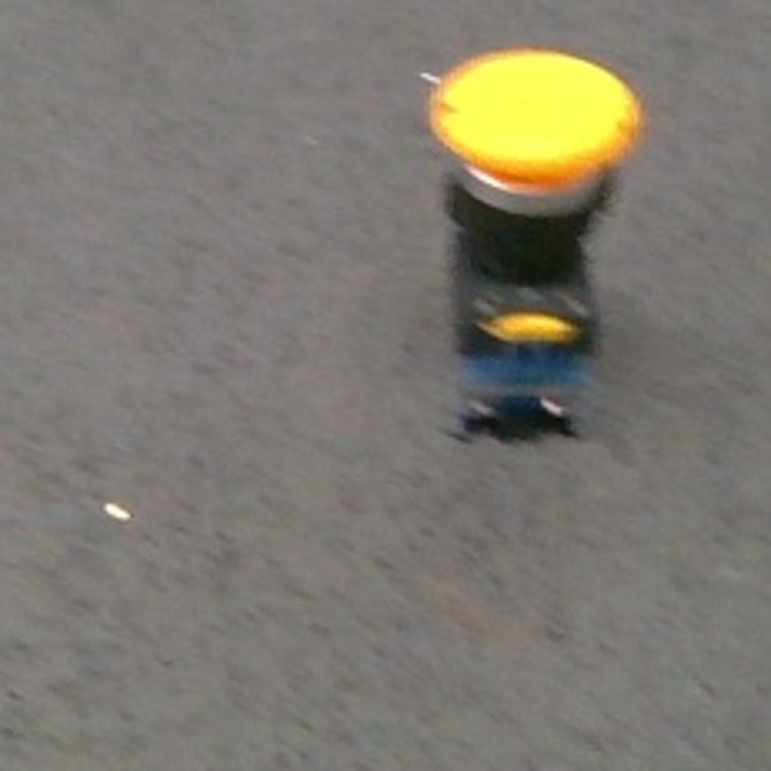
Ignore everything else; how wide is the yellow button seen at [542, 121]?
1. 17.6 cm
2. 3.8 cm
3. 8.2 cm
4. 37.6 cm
2.
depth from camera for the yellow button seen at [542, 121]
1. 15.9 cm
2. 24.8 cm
2.
